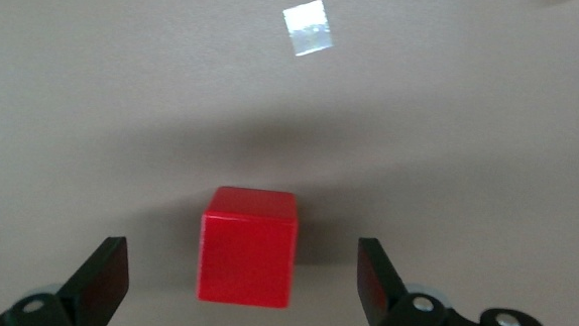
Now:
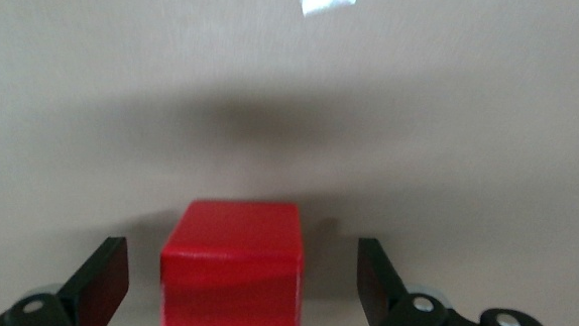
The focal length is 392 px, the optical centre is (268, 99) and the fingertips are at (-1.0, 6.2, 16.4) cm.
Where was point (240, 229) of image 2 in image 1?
[253, 205]
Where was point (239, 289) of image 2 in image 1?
[254, 242]
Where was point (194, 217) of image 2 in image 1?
[220, 197]
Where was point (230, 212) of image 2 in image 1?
[248, 195]
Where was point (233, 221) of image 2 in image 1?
[250, 200]
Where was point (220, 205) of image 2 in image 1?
[240, 190]
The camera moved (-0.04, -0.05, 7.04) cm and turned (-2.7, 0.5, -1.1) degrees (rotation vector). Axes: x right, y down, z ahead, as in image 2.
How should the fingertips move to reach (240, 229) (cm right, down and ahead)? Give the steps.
Same point in image 1: (253, 205)
Lens distortion: small
With the camera's turn undone = (253, 205) rotated by (2.7, -0.5, 1.1) degrees = (248, 185)
Shift in y = 185 - 229 = -44 px
Pixels from centre = 185 - 99 = 86 px
Depth = (focal length * move down - pixels from centre * move ahead) / shift = (392 * (-0.05) - 86 * 7.04) / (-44) = (-19.6 - 605.44) / (-44) = -625.04 / (-44) = 14.2 cm
Right of the camera = (x - centre x) * depth / focal length = (240 - 268) * 14.2 / 392 = -1.0 cm
Down from the camera = (y - centre y) * depth / focal length = (229 - 99) * 14.2 / 392 = 4.7 cm
Offset = (right, down, depth) - fingertips = (-1.0, 4.7, 14.2) - (-1.0, 6.2, 16.4) = (0.0, -1.5, -2.2) cm
Between the fingers? maybe
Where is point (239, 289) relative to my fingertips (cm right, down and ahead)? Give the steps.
Same point in image 1: (254, 242)
Lens distortion: small
With the camera's turn undone = (254, 242) rotated by (2.7, -0.5, 1.1) degrees = (248, 221)
Shift in y = 221 - 289 = -68 px
Pixels from centre = 221 - 99 = 122 px
Depth = (focal length * move down - pixels from centre * move ahead) / shift = (392 * (-0.05) - 122 * 7.04) / (-68) = (-19.6 - 858.88) / (-68) = -878.48 / (-68) = 12.9 cm
Right of the camera = (x - centre x) * depth / focal length = (239 - 268) * 12.9 / 392 = -1.0 cm
Down from the camera = (y - centre y) * depth / focal length = (289 - 99) * 12.9 / 392 = 6.3 cm
Offset = (right, down, depth) - fingertips = (-1.0, 6.3, 12.9) - (-1.0, 6.2, 16.4) = (0.0, 0.1, -3.5) cm
Between the fingers? maybe
